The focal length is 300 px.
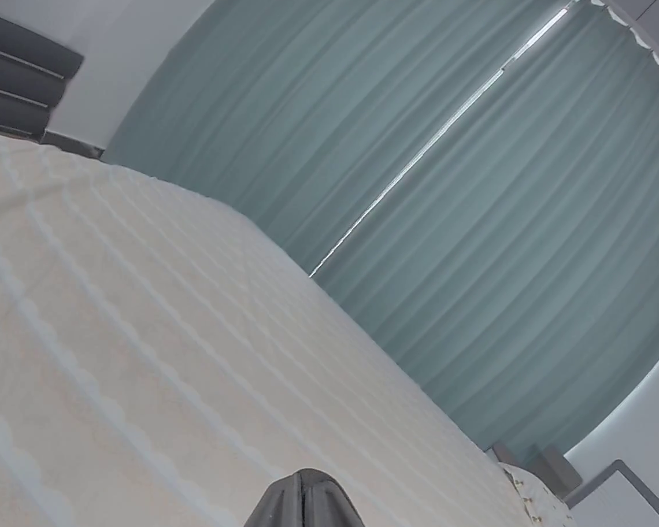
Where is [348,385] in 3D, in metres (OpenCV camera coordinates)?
(0.040, 0.231, 0.544)

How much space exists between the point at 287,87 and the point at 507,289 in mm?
1462

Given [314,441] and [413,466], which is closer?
[314,441]

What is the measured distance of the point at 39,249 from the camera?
225 millimetres

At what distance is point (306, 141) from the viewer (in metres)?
1.472

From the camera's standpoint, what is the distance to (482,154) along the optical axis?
1.329 m

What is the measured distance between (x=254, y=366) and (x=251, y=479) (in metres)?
0.167

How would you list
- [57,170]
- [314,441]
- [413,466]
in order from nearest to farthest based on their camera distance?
1. [314,441]
2. [57,170]
3. [413,466]

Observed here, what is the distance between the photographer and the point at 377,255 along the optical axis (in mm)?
1407

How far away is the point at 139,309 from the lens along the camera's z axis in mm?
280

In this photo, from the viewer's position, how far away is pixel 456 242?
1346mm

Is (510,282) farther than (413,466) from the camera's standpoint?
Yes

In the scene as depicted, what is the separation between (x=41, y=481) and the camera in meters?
0.089

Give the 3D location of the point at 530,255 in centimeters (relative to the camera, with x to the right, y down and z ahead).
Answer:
(93.2, -7.1, 128.1)

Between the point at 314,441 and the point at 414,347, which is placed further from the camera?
the point at 414,347

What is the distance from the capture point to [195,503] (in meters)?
0.150

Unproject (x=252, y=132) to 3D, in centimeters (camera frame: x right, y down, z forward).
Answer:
(-38.7, -70.0, 152.3)

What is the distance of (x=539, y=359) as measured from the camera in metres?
1.261

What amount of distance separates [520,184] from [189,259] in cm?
143.7

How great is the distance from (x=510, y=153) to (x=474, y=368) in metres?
1.030

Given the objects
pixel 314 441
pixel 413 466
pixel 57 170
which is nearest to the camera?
pixel 314 441

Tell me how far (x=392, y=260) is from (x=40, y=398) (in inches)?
53.52

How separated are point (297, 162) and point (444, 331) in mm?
1070
